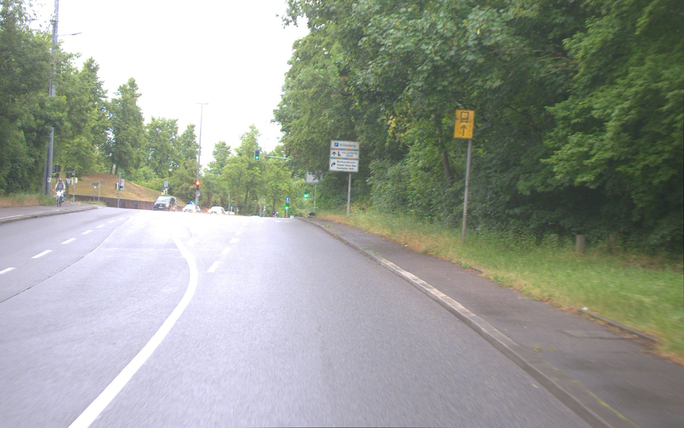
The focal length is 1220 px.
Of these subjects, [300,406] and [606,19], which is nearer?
[300,406]

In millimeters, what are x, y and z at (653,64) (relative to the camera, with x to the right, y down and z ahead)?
(5686, -2612, 22147)

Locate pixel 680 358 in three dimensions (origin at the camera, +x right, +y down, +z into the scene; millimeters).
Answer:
(2947, 1279, 10561)

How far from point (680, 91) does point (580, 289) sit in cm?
629

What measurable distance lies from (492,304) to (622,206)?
37.2 feet

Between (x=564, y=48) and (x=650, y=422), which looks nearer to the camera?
(x=650, y=422)

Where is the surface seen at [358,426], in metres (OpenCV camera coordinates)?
(0.13, 1.40, 7.96)

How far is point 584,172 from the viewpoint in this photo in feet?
76.8

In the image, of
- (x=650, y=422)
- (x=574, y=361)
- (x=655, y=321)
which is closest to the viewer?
(x=650, y=422)

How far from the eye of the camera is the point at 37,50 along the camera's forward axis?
61.7 m

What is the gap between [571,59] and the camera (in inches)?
1038

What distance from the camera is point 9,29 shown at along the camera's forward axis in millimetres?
60335

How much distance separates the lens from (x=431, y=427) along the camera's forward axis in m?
7.95

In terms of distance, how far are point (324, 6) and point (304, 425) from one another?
74.8ft

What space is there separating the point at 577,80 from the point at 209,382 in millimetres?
17865

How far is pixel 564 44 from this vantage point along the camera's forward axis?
87.8 feet

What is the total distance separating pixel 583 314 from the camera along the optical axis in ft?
48.0

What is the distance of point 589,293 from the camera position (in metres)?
15.6

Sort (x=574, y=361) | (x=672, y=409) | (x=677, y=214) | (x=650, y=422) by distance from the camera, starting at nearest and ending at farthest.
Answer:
(x=650, y=422), (x=672, y=409), (x=574, y=361), (x=677, y=214)

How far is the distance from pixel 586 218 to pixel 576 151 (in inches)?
161

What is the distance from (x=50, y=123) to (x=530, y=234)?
55.3 metres

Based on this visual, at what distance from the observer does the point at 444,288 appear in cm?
1766

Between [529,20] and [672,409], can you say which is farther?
[529,20]
